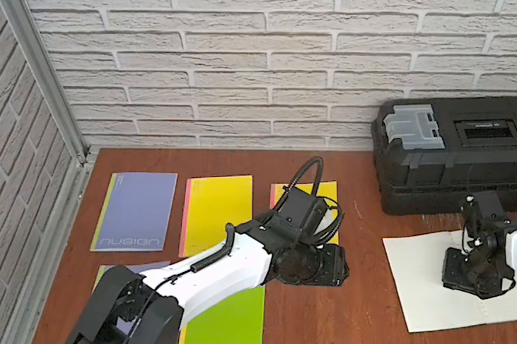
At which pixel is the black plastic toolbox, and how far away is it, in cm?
(433, 154), 99.5 cm
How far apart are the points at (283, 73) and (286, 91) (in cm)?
4.9
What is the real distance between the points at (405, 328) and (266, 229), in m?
0.396
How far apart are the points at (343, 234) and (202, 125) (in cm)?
43.2
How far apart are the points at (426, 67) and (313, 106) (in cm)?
26.2
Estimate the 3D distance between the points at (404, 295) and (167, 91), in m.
0.676
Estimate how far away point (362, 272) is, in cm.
102.8
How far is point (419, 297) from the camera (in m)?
0.983
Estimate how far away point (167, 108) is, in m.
1.178
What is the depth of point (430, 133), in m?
1.024
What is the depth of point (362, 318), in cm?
96.2
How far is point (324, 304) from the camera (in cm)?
97.9
